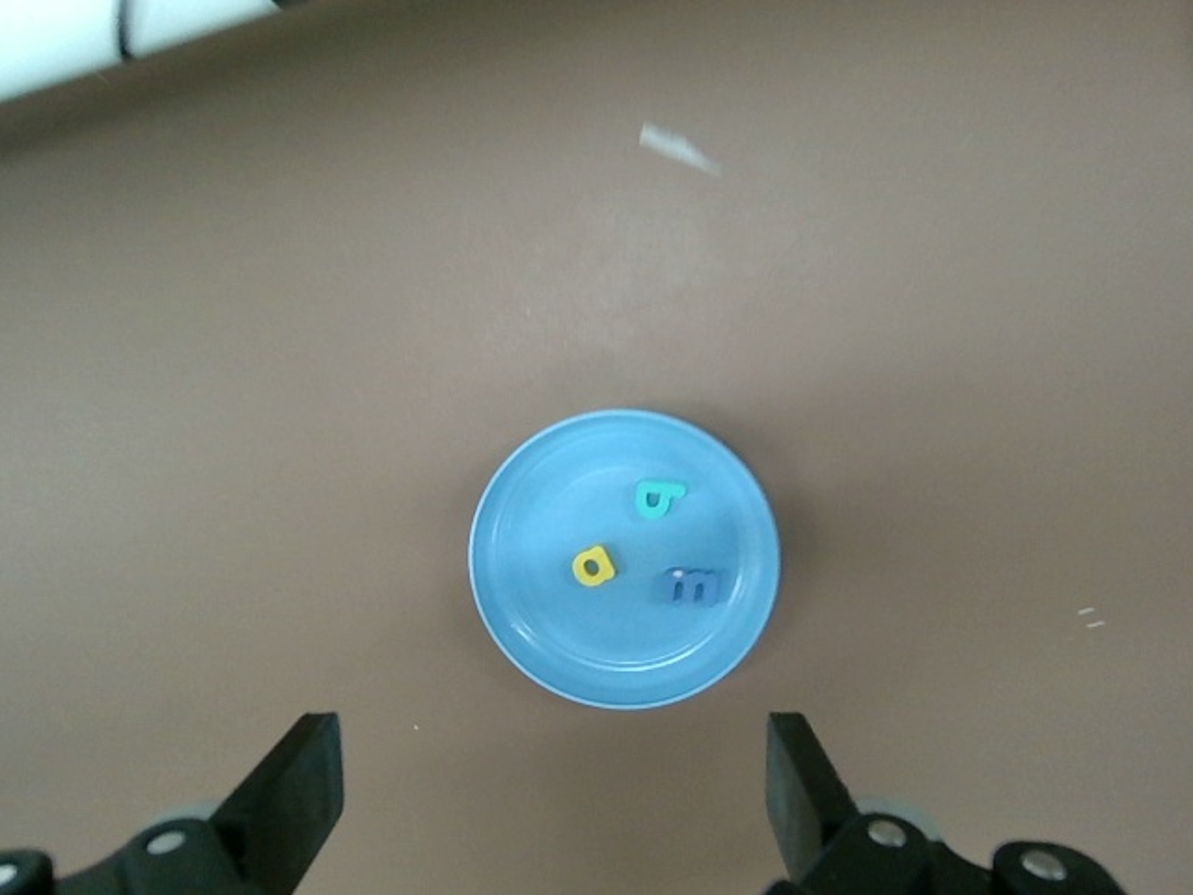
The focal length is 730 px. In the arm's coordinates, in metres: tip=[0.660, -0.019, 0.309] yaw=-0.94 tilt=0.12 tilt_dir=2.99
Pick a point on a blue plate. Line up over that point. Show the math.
Blue plate: at (644, 638)
Where the gripper would land: (628, 467)
Offset right in the image ≈ 0.009 m
Offset up in the image ≈ -0.115 m
Image right, in the arm's axes = (cos(yaw), sin(yaw)) = (cos(-0.94), sin(-0.94)) = (0.590, -0.808)
Image up, in the arm's axes = (-sin(yaw), cos(yaw)) = (0.808, 0.590)
Move = offset right * image right + offset up * image up = 0.009 * (0.590, -0.808) + (-0.115) * (0.808, 0.590) = (-0.088, -0.075) m
Goal = tip + move = (0.660, -0.019) + (-0.088, -0.075) = (0.572, -0.094) m
Distance to move = sqrt((-0.088)^2 + (-0.075)^2) = 0.116 m
Lined up before moving (within 0.02 m)? 0.116 >= 0.02, so no
